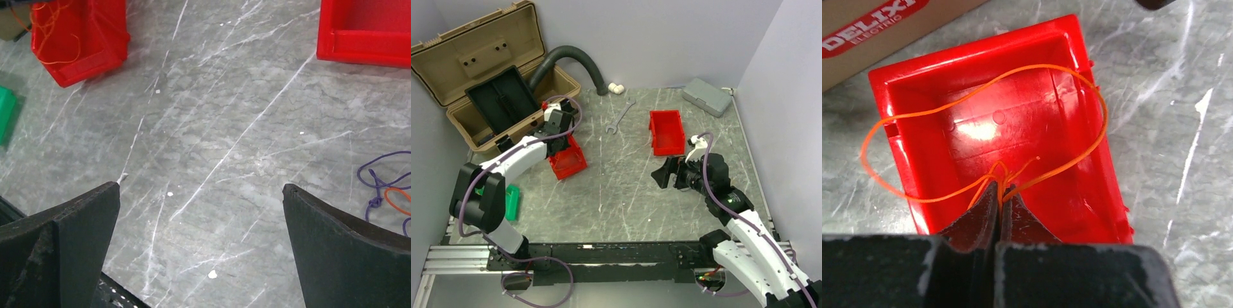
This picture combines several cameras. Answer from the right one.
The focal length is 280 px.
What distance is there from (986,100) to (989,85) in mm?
13

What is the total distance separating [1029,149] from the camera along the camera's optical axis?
0.762ft

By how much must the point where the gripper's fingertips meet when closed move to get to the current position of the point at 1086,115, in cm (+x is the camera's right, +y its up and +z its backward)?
(4.6, 4.0, -1.1)

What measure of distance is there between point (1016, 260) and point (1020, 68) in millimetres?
173

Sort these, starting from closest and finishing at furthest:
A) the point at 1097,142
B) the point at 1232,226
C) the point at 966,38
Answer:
the point at 1097,142, the point at 966,38, the point at 1232,226

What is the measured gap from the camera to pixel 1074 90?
0.172 meters

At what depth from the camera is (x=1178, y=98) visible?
236 millimetres

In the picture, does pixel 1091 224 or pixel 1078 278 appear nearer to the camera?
pixel 1078 278

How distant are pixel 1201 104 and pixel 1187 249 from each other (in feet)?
0.418

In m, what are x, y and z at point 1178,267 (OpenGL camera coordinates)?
(0.136, -0.102, -0.252)

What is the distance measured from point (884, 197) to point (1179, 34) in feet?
0.927

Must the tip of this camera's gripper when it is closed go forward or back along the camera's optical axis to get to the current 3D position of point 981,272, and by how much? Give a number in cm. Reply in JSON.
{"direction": "back", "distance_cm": 10.0}

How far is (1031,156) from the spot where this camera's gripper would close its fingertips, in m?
0.087

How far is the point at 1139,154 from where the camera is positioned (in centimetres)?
23.9

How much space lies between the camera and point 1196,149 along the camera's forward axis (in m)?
0.241

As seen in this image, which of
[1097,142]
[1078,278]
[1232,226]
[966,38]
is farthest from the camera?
[1232,226]

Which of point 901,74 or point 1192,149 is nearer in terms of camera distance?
point 901,74

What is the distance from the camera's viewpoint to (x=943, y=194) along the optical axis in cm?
19.0

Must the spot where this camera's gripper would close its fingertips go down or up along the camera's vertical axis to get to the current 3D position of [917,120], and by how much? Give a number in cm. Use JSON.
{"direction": "up", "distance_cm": 4.0}

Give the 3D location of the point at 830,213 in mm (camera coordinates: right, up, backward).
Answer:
(-173, -52, -233)

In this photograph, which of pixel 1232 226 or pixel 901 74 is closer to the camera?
pixel 901 74

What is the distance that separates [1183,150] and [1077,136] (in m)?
0.105

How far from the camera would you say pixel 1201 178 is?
244mm

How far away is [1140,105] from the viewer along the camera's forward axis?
0.235 meters

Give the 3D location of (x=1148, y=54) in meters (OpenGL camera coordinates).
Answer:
(0.099, 0.082, -0.231)

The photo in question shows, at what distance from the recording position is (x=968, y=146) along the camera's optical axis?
230 mm

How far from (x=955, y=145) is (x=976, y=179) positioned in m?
0.034
